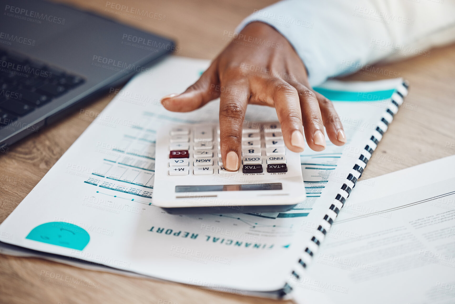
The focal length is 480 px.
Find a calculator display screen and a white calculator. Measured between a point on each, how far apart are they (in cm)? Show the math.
Calculator display screen: at (229, 187), depth ≈ 36.8 cm
White calculator: at (219, 185), depth ≈ 37.1 cm
Offset across the image ≈ 0.7 cm
Depth offset = 37.1 - 36.8 = 0.3 cm
Distance = sqrt(offset across the image^2 + depth offset^2) = sqrt(0.7^2 + 0.3^2) = 0.8 cm
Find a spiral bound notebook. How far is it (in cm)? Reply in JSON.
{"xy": [349, 181], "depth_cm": 39.1}
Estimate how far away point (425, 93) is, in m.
0.48
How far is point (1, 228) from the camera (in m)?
0.36
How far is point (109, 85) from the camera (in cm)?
49.4
